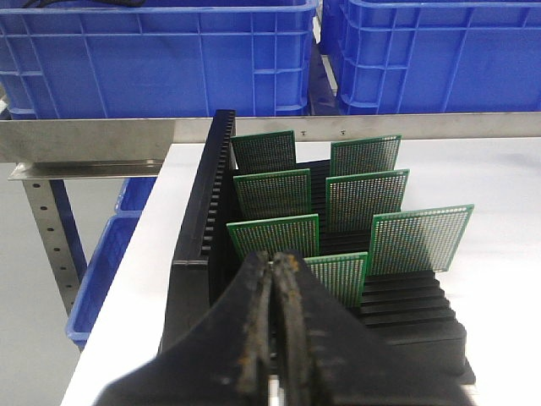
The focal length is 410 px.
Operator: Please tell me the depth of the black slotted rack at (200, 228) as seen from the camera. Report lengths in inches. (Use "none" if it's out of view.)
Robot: 10.1 inches
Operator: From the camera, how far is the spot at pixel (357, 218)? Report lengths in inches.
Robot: 13.5 inches
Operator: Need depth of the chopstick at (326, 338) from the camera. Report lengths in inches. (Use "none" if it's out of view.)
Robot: none
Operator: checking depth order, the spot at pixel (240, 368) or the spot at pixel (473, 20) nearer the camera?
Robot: the spot at pixel (240, 368)
